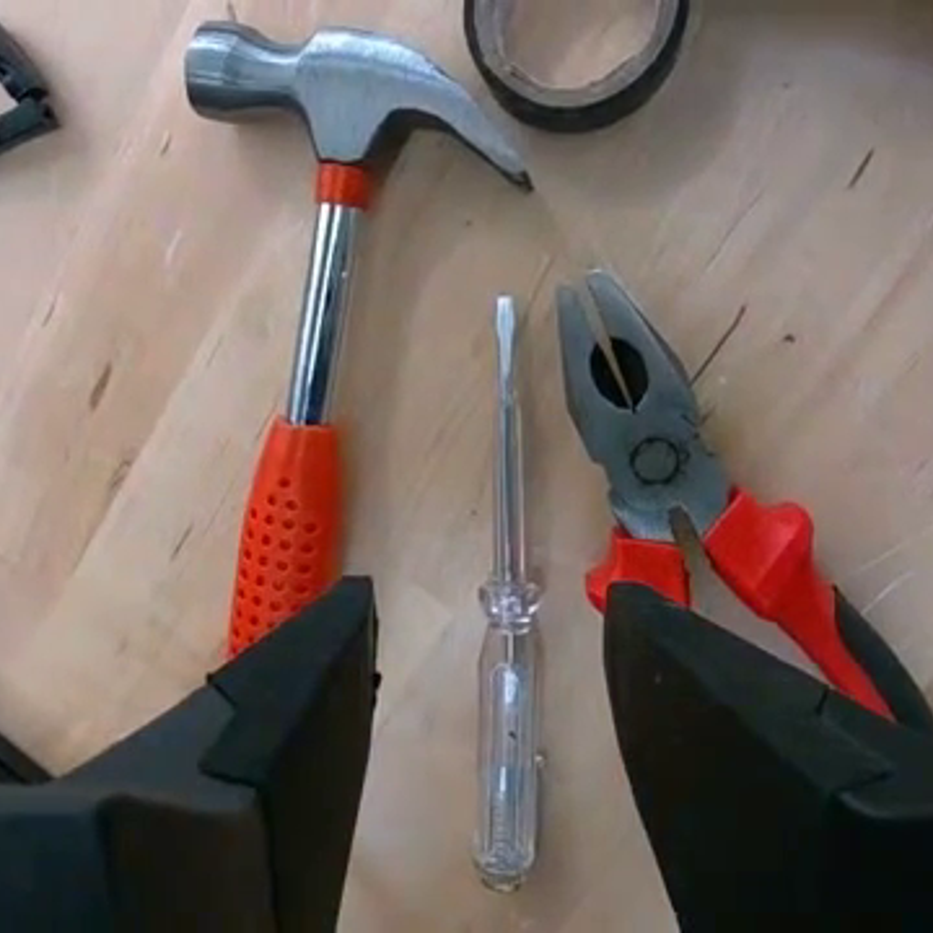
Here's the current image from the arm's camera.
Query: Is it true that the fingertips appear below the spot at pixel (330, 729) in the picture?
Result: no
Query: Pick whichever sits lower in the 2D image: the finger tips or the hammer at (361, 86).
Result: the finger tips
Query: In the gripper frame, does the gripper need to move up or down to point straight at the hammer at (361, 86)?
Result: up
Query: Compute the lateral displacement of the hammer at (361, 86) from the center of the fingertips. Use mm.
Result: left 21mm
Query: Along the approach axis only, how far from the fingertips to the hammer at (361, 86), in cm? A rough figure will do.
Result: 9cm
